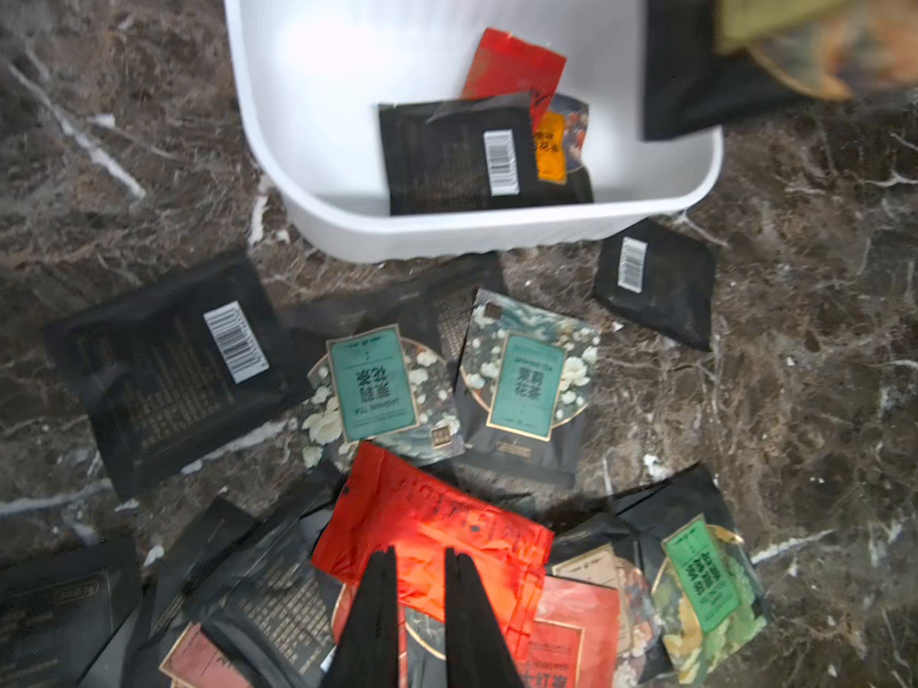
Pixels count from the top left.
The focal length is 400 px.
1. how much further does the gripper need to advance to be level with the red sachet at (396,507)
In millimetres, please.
69 millimetres
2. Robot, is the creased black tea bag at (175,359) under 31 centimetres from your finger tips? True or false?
true
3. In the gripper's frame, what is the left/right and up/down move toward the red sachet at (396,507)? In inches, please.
left 0.6 inches / down 2.2 inches
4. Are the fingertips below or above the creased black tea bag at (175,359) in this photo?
below
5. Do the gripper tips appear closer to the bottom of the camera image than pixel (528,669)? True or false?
false
